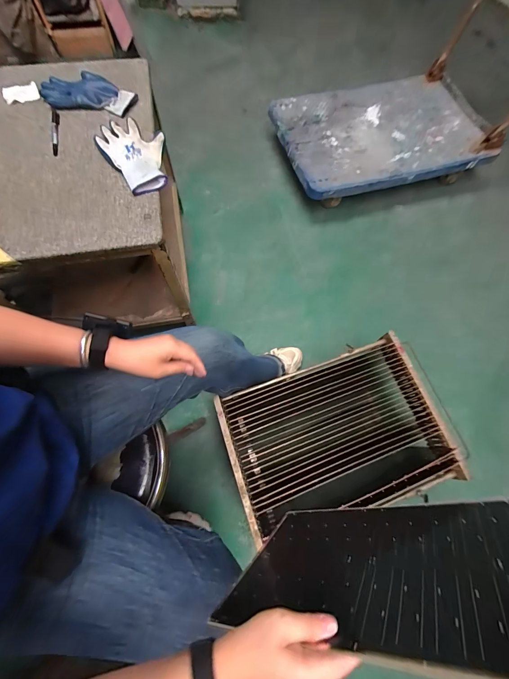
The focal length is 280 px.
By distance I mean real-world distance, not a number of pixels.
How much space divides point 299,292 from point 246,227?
0.360m

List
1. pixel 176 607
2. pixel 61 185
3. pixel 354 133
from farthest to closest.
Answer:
pixel 354 133 > pixel 61 185 > pixel 176 607

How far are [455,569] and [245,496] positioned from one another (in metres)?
0.451

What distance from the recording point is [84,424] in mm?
454

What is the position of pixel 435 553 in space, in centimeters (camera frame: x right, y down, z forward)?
(21.7, 25.8, 34.2)

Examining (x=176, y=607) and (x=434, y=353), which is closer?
(x=176, y=607)

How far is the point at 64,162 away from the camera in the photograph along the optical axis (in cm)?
61.5

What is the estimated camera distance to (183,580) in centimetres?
42.5

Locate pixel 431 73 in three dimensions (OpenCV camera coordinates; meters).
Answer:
(0.849, -1.273, 1.359)

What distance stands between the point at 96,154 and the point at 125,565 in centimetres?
77.7

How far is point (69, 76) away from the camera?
70.3cm

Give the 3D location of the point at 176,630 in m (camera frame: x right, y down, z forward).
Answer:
(-0.108, 0.402, 0.392)

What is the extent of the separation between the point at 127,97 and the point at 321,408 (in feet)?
2.961

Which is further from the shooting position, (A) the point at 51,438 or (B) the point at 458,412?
(B) the point at 458,412

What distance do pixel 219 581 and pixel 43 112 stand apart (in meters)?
1.045

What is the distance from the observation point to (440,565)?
323mm

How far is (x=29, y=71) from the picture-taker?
2.331 feet

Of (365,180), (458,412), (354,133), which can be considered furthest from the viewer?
(354,133)

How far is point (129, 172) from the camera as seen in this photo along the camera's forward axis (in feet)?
1.959

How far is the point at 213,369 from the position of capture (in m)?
0.562

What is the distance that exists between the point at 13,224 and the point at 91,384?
37.0 cm

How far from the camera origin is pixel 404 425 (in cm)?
73.3
